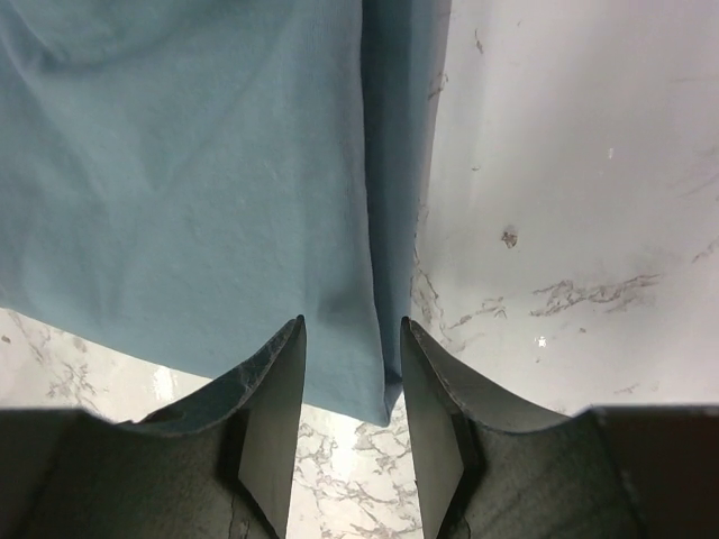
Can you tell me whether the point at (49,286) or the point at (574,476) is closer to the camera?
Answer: point at (574,476)
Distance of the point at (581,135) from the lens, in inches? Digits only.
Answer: 5.2
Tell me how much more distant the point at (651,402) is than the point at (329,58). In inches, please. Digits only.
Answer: 1.0
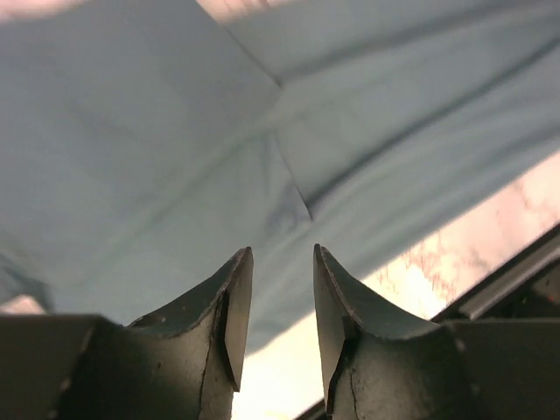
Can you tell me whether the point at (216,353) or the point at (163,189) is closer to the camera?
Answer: point at (216,353)
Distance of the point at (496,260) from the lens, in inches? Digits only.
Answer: 17.0
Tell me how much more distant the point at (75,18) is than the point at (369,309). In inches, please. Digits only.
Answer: 6.0
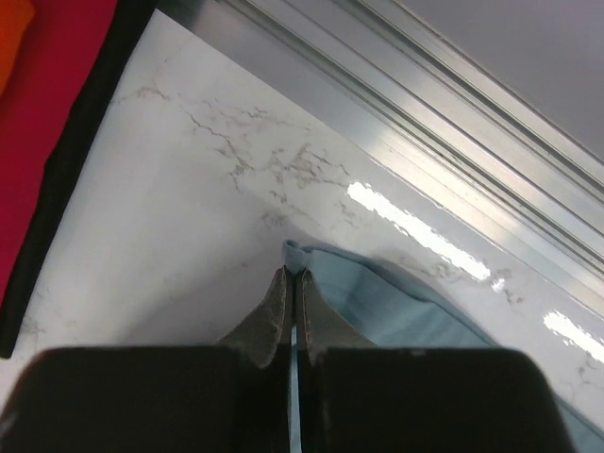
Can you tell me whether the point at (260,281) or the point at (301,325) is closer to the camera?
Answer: point at (301,325)
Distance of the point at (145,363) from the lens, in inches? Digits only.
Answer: 1.3
